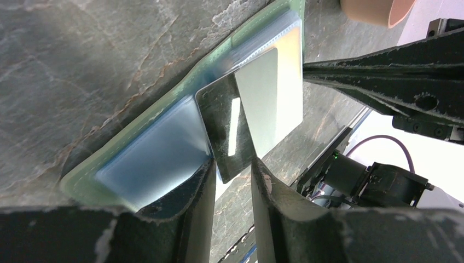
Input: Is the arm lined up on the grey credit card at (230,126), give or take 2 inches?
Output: yes
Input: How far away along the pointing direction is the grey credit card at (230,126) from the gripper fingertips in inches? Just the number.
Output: 0.3
